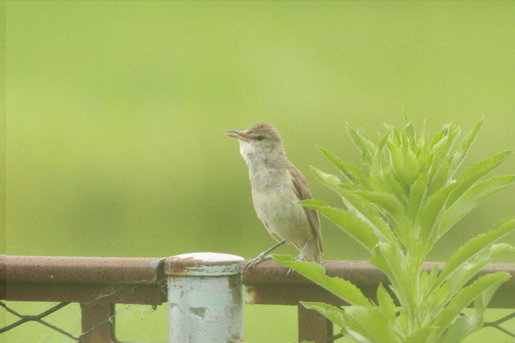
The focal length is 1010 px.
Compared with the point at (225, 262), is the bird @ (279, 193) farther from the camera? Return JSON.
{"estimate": true}
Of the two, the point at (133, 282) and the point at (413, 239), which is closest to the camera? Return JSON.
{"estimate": "point at (413, 239)"}
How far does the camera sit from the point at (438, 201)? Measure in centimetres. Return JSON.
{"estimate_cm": 50.1}
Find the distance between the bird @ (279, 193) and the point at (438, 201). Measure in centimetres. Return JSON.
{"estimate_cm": 36.3}
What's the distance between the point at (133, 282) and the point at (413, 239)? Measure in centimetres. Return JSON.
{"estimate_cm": 17.6}
